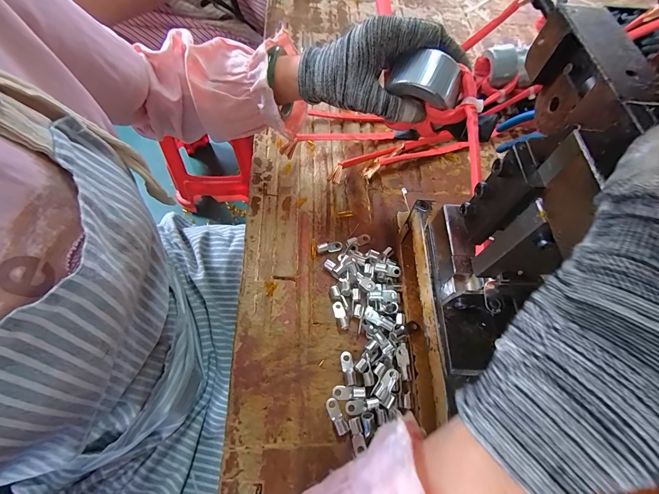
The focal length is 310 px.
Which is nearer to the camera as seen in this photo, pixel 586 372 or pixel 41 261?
pixel 586 372

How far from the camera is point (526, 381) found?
0.300 ft

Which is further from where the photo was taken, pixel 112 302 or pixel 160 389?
pixel 160 389

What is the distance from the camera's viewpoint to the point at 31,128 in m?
0.174

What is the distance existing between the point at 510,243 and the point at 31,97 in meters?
0.285

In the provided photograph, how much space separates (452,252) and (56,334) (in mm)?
260

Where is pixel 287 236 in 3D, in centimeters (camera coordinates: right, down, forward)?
(-5.1, -1.3, 38.0)

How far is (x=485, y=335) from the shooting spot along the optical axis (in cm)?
24.1

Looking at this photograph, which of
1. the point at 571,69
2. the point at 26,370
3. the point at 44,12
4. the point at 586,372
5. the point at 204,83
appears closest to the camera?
the point at 586,372

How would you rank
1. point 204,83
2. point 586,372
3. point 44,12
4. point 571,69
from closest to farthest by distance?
point 586,372, point 571,69, point 44,12, point 204,83

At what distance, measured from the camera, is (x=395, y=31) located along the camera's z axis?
0.239 metres

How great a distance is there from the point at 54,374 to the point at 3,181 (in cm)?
10.7

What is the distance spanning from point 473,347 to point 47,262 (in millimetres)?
287

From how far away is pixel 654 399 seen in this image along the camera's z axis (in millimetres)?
75

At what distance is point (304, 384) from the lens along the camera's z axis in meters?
0.303

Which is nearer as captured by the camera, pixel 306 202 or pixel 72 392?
pixel 72 392

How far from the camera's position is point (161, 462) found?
14.99 inches

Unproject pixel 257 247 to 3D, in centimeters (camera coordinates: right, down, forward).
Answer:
(-8.7, 0.0, 36.9)

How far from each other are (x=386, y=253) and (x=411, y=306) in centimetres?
7.0

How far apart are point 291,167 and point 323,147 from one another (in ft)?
0.207

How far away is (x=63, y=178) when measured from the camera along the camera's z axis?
18.6cm

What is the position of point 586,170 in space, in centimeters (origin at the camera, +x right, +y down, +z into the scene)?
(10.2, -3.1, 12.2)

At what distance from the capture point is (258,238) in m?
0.375
